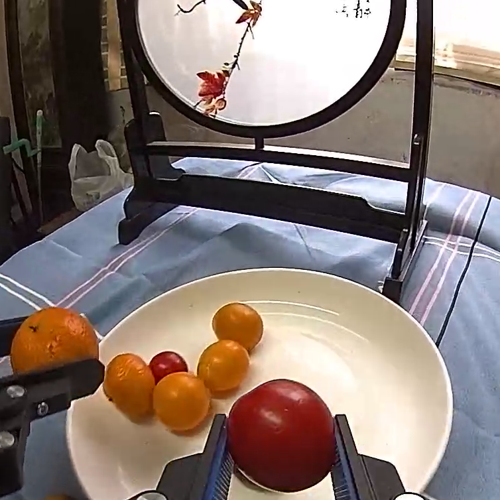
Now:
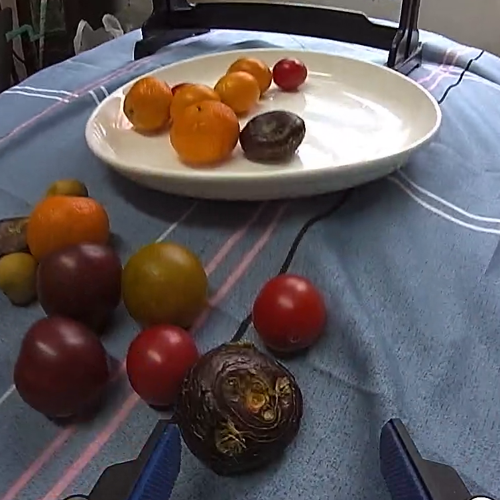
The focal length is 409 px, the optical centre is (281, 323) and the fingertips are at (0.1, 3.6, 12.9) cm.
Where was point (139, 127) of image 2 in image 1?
[124, 415]
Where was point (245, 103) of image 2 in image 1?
[233, 381]
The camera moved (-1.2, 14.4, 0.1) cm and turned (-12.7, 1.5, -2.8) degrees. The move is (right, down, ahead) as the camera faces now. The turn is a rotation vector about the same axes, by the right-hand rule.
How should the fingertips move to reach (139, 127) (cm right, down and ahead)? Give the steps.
Match in image 1: (124, 415)
Lens distortion: too large to triangulate
Depth ≈ 27.0 cm
Right of the camera ≈ -10.7 cm
Down from the camera ≈ -14.8 cm
Offset = (right, down, depth) - fingertips = (-10.7, -14.8, 27.0) - (0.1, 3.6, 12.9) = (-10.8, -18.4, 14.1) cm
Would the fingertips close on that exact spot? no
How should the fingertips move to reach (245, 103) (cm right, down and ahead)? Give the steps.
Match in image 1: (233, 381)
Lens distortion: too large to triangulate
Depth ≈ 27.8 cm
Right of the camera ≈ -2.8 cm
Down from the camera ≈ -16.8 cm
Offset = (right, down, depth) - fingertips = (-2.8, -16.8, 27.8) - (0.1, 3.6, 12.9) = (-2.9, -20.4, 14.9) cm
Would the fingertips close on that exact spot? no
